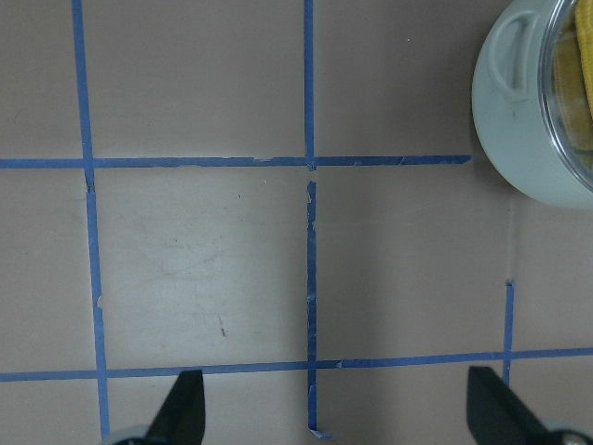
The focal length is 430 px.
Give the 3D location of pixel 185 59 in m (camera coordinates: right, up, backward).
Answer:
(-0.117, 0.173, -0.455)

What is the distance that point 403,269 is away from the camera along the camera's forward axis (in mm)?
500

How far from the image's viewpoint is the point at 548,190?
1.349 feet

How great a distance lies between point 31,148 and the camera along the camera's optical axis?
45.6cm

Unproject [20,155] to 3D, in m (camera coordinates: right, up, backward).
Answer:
(-0.292, 0.070, -0.456)

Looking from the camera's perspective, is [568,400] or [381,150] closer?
[381,150]

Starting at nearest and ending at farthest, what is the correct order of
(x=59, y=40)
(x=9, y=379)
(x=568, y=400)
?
(x=59, y=40)
(x=9, y=379)
(x=568, y=400)

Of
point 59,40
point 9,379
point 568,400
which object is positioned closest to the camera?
point 59,40

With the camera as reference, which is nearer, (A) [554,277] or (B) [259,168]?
(B) [259,168]

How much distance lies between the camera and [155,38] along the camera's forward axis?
0.45 meters

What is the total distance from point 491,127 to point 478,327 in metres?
0.24

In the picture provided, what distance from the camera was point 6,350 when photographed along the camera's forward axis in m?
0.48

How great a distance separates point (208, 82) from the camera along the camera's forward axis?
0.46 meters

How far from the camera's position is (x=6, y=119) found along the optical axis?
45.0 cm

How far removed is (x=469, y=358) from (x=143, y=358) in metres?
0.39

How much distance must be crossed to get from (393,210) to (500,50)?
7.53 inches

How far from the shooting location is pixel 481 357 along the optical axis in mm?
521

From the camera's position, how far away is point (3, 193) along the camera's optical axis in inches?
18.09

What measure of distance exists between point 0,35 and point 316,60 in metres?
0.33

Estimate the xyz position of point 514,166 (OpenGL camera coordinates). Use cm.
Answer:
(21.7, 5.6, -42.7)

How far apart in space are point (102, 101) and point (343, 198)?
0.910 ft

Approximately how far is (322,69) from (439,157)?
0.540 feet

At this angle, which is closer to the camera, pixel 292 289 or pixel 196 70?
pixel 196 70
